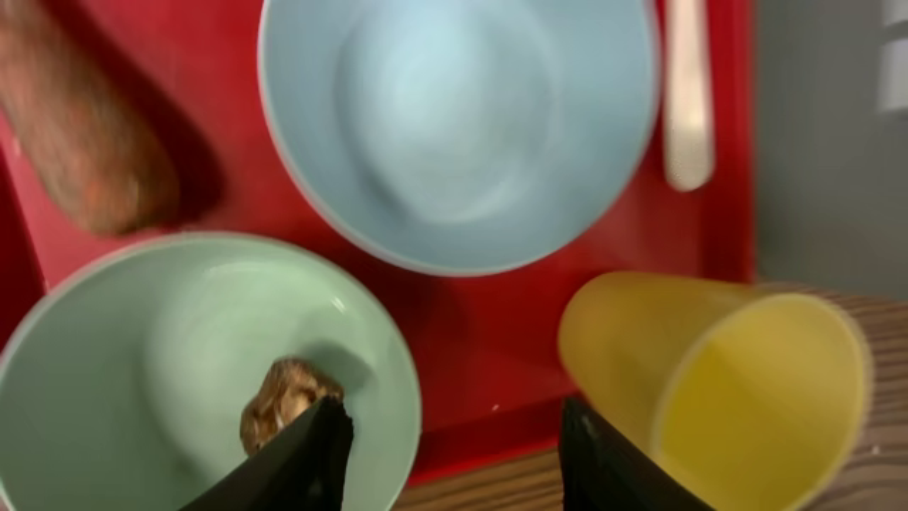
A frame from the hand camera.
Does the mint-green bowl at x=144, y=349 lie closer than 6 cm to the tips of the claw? no
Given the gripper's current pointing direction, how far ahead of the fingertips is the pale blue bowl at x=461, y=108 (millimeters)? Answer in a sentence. The along-axis distance from the fingertips to the pale blue bowl at x=461, y=108 works out to 119 mm.
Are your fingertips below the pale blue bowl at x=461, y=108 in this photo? Yes.
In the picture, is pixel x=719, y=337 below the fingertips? No.
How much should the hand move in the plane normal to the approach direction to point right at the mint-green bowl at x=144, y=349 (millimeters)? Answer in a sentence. The alignment correction needed for the mint-green bowl at x=144, y=349 in the gripper's own frame is 108 mm to the left and 27 mm down.
